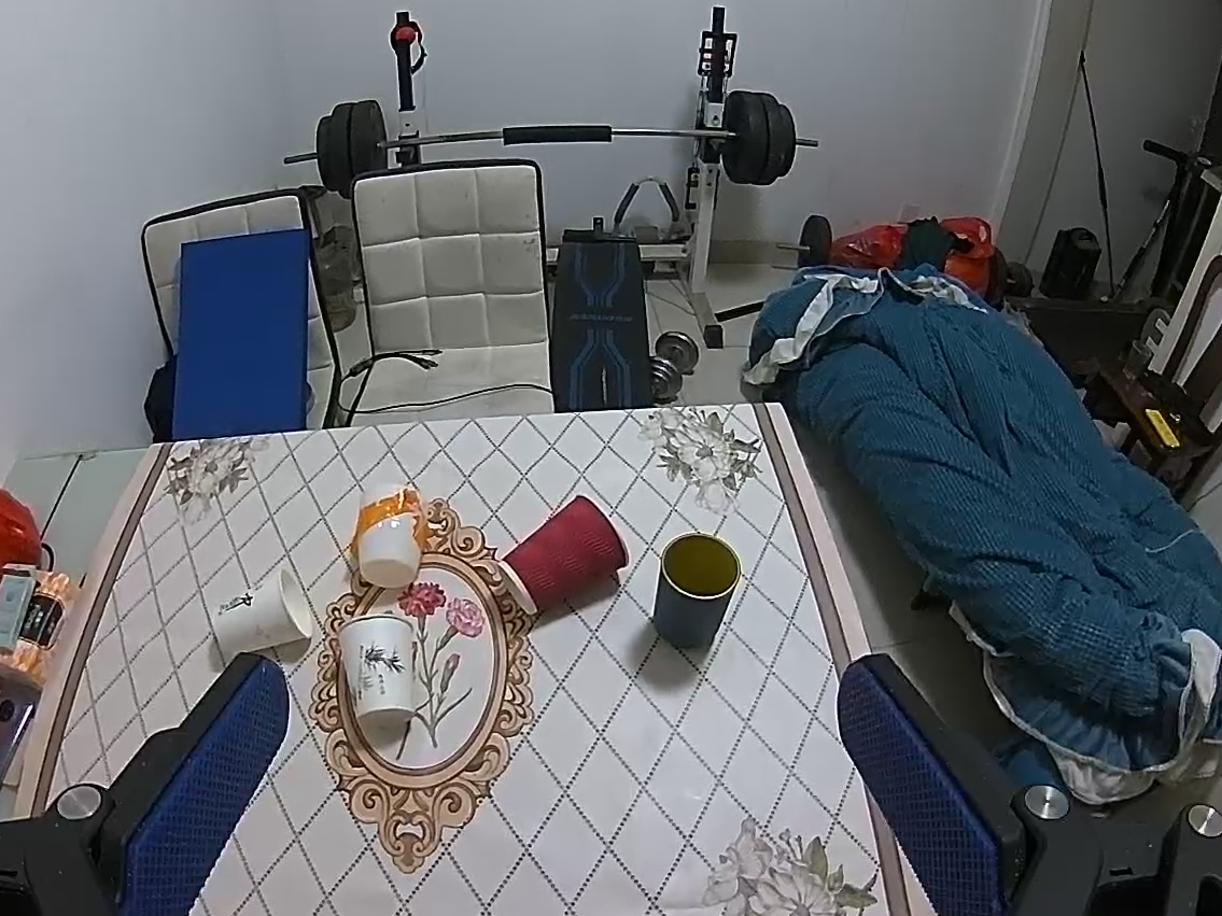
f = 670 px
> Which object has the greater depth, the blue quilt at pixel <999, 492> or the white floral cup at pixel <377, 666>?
the blue quilt
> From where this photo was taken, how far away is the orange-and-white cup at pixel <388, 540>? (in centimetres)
roughly 66.8 centimetres
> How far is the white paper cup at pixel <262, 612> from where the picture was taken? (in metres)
roughly 0.606 metres
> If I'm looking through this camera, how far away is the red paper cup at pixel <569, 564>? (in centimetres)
roughly 65.0 centimetres
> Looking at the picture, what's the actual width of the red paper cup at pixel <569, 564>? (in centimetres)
roughly 8.6 centimetres
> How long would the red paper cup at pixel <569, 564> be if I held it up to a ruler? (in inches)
roughly 4.7 inches
